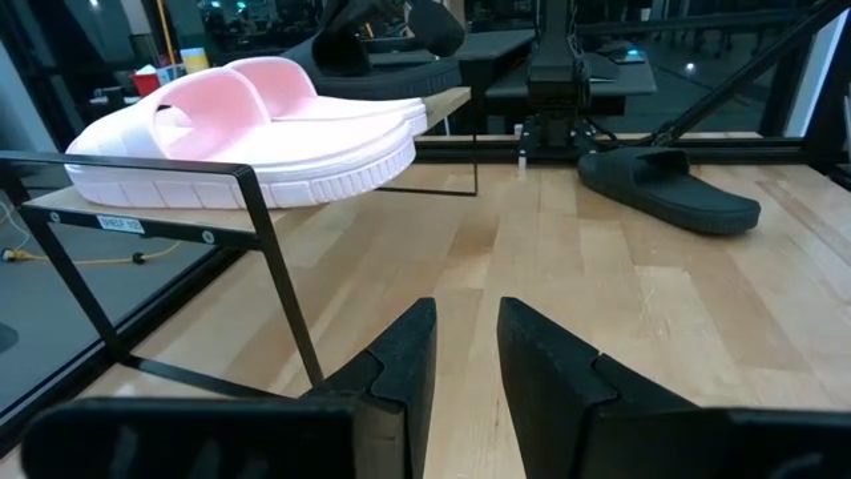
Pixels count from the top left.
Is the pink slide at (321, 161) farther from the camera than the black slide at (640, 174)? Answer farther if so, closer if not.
closer

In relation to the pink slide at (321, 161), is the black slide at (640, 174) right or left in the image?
right

